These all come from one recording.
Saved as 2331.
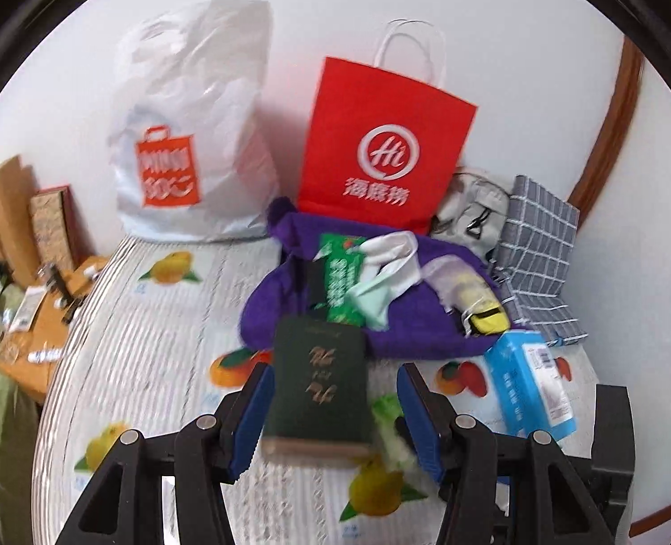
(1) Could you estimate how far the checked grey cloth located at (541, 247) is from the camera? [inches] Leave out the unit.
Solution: 16.5
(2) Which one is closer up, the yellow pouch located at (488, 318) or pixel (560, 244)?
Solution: yellow pouch located at (488, 318)
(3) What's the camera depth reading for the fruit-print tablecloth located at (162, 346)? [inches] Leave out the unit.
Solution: 9.4
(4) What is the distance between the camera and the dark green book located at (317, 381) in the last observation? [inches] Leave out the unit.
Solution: 7.6
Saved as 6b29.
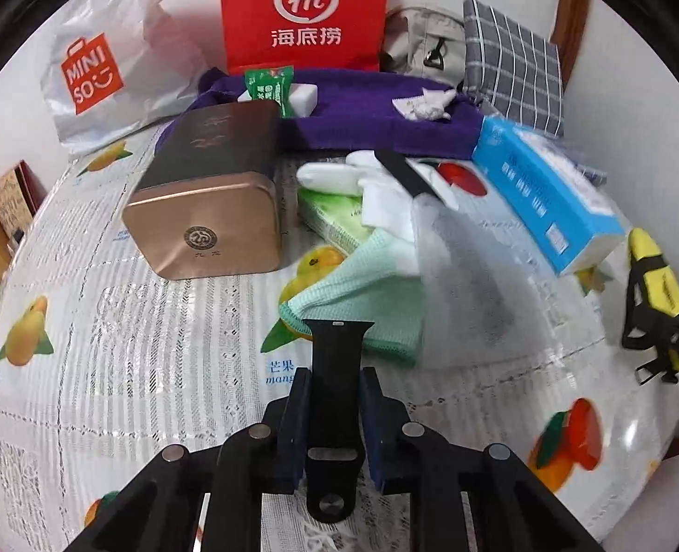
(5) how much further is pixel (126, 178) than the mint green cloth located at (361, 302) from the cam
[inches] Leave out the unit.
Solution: 3.5
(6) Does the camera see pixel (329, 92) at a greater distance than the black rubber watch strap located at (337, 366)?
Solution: yes
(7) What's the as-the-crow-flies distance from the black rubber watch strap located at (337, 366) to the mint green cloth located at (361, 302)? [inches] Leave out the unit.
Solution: 1.3
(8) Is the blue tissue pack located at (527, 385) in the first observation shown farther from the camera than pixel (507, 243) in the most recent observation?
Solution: yes
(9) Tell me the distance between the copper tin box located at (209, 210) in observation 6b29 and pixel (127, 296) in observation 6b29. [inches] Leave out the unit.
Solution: 3.5
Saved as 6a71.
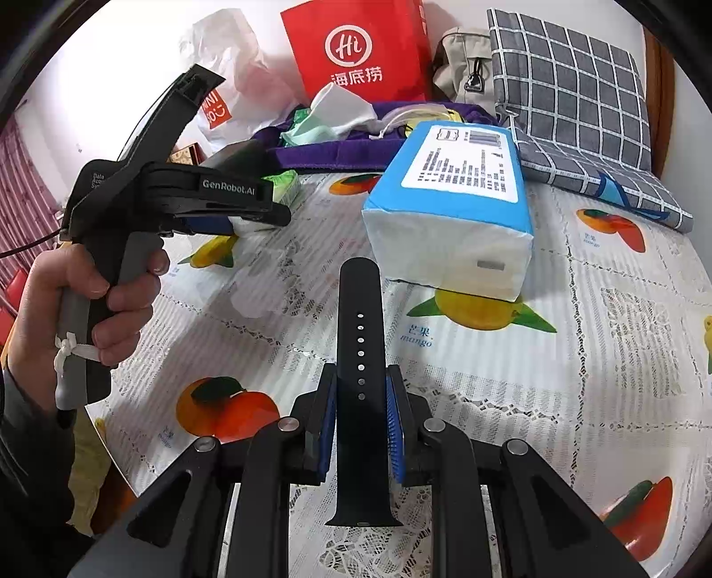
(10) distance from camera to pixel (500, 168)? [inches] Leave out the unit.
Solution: 5.4
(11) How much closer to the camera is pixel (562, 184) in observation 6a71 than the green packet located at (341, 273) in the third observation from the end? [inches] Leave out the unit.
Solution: 4.9
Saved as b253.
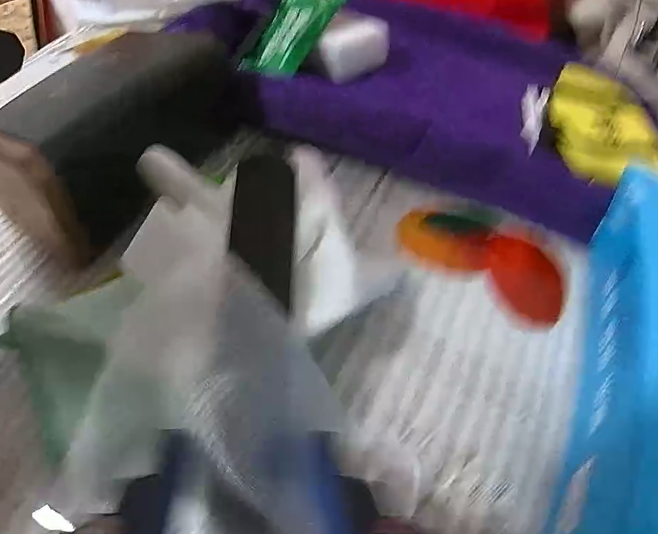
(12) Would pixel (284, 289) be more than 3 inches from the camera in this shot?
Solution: yes
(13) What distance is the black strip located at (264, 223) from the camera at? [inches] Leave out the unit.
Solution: 5.3
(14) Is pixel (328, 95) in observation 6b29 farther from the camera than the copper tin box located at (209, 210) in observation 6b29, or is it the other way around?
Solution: pixel (328, 95) in observation 6b29
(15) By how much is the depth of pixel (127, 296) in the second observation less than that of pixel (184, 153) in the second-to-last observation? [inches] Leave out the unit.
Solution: 22.3
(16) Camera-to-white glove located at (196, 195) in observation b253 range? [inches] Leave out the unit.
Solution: 5.6
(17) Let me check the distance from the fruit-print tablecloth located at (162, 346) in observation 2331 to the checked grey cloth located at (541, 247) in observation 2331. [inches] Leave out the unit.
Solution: 24.3
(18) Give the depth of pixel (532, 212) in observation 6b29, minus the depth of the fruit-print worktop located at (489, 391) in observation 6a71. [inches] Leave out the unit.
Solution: 3.2
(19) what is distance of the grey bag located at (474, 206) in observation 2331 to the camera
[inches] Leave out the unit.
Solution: 17.4
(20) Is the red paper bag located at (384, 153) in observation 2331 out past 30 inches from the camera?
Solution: no
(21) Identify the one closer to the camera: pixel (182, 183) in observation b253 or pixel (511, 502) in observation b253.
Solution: pixel (511, 502) in observation b253
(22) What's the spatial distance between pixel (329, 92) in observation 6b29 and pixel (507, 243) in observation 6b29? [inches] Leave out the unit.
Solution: 12.1
